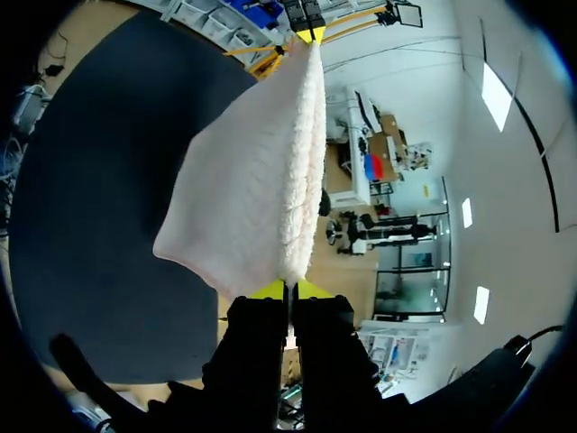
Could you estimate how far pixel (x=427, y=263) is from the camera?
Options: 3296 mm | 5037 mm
3296 mm
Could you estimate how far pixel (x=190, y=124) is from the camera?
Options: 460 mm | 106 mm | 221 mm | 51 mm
460 mm
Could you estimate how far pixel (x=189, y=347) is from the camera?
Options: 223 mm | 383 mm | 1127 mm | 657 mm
383 mm
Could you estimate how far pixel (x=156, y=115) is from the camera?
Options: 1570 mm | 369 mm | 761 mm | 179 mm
369 mm
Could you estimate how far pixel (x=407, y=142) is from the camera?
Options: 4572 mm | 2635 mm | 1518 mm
2635 mm
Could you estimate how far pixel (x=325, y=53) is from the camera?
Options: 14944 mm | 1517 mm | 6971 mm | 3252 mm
1517 mm
